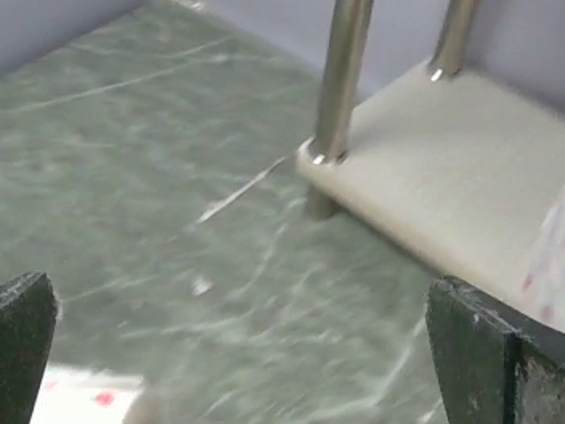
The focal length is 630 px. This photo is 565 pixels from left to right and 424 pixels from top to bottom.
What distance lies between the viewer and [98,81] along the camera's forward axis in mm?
624

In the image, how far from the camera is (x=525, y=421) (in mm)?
94

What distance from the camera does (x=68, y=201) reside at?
0.513m

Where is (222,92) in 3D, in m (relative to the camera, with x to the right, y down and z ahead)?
(-0.060, -0.119, 0.626)

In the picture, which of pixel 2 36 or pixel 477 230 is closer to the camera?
pixel 477 230

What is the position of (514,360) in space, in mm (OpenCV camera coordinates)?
(36, 23, 98)

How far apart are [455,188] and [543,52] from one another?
0.159 metres

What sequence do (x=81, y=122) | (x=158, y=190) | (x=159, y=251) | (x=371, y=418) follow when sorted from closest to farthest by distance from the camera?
(x=371, y=418)
(x=159, y=251)
(x=158, y=190)
(x=81, y=122)

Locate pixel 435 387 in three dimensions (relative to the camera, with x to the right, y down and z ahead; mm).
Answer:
(103, 118, 426)

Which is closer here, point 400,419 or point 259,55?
point 400,419

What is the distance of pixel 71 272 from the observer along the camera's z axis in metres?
0.466

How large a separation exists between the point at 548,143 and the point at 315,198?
190 millimetres

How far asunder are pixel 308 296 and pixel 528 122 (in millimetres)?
234

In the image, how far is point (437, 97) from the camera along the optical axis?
53.7 centimetres

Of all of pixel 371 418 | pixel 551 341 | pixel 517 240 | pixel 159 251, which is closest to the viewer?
pixel 551 341

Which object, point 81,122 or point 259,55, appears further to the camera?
point 259,55

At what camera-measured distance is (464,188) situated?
1.527 feet

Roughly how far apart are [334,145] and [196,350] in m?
0.176

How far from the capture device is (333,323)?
45.4 cm

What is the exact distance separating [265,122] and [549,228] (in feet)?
0.992

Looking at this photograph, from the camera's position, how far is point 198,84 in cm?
63.1

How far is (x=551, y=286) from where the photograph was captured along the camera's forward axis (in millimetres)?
367

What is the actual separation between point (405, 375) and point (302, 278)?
0.103 metres
